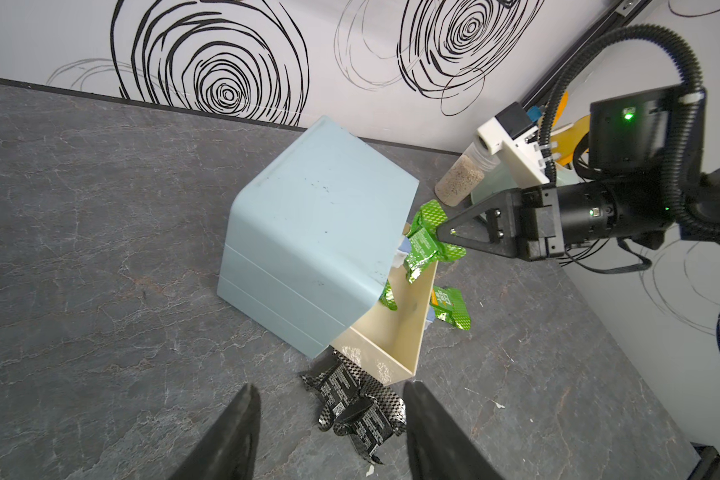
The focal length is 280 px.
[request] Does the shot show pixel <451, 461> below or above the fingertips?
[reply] Pixel <451, 461> appears below the fingertips in the shot.
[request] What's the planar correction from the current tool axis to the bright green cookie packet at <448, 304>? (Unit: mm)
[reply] The alignment correction needed for the bright green cookie packet at <448, 304> in the gripper frame is 182 mm to the right and 202 mm down.
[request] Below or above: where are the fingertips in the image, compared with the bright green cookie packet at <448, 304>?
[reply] In the image, the fingertips are below the bright green cookie packet at <448, 304>.
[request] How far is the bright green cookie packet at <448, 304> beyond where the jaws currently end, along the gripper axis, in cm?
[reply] The gripper's remaining advance to be level with the bright green cookie packet at <448, 304> is 28.5 cm.
